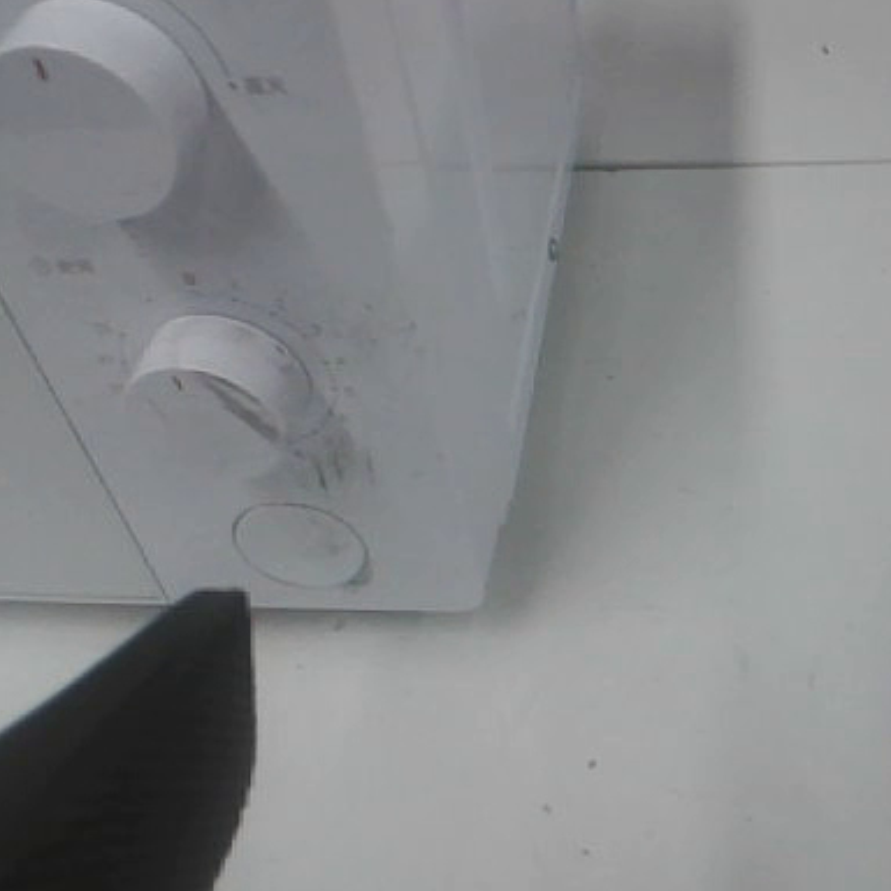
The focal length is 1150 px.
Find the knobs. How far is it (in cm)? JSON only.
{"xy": [77, 89], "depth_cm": 20.2}
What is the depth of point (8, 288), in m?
0.259
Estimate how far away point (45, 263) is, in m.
0.252
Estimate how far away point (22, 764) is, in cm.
8.2
